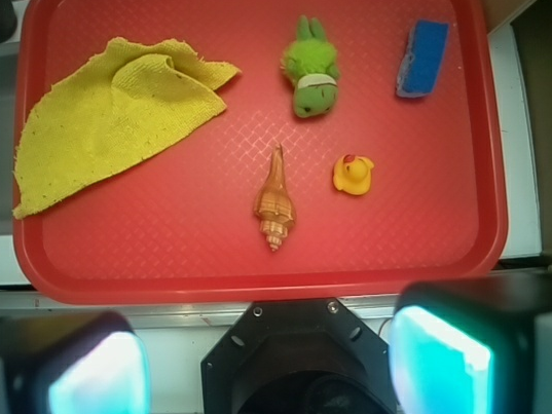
(1) Determine the distance from the spot at pixel (197, 103) to the tan spiral seashell near (273, 205).
Solution: 0.108 m
(2) How far from the camera would you say the red plastic tray near (166, 260) is?
Solution: 0.280 m
(3) How long would a straight line from the spot at pixel (67, 218) to the spot at pixel (245, 226) be?
Solution: 0.152 m
(4) What's the depth to the small fuzzy green plush animal near (311, 67)?
Solution: 0.262 m
